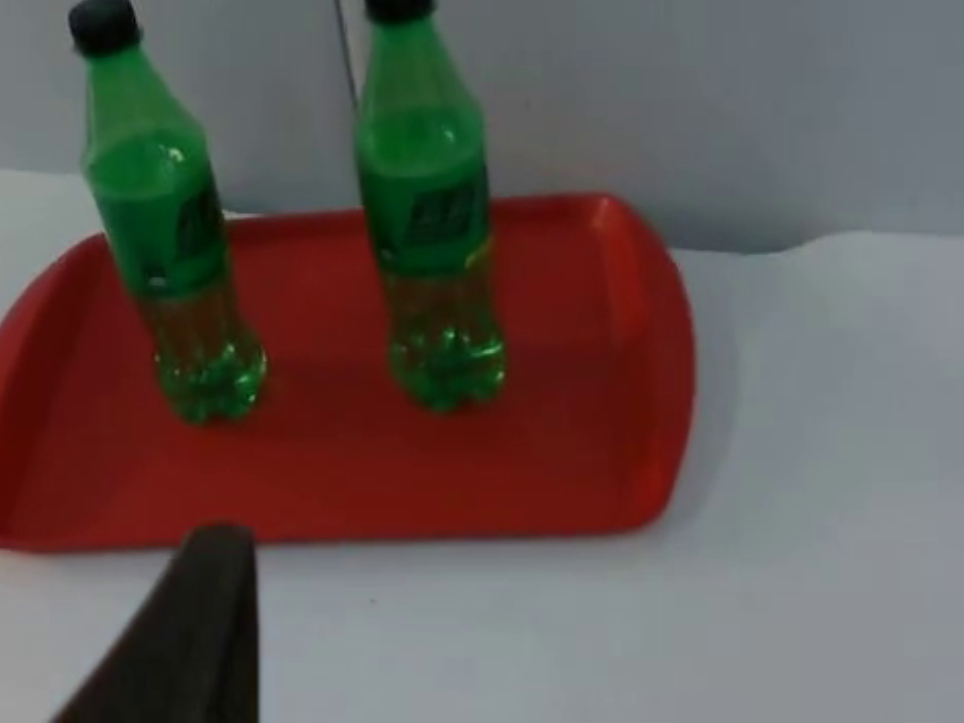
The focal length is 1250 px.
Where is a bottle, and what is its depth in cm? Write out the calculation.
Position in the image: (144, 167)
Edges: (104, 224), (217, 193)
Apparent size = √((217 - 104)² + (224 - 193)²) = 117 px
Actual size ≈ 5.6 cm
Distance = focal length · actual size / apparent size = 1250 · 5.6 / 117 = 59.8 cm
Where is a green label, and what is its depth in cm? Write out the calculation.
Position in the image: (428, 220)
Edges: (368, 224), (487, 211)
Apparent size = √((487 - 368)² + (224 - 211)²) = 120 px
Actual size ≈ 5.6 cm
Distance = focal length · actual size / apparent size = 1250 · 5.6 / 120 = 58.3 cm
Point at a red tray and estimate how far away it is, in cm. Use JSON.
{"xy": [77, 457], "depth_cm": 67.5}
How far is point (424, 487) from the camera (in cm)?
61.7
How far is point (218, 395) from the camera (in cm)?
66.8
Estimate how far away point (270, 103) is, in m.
0.805
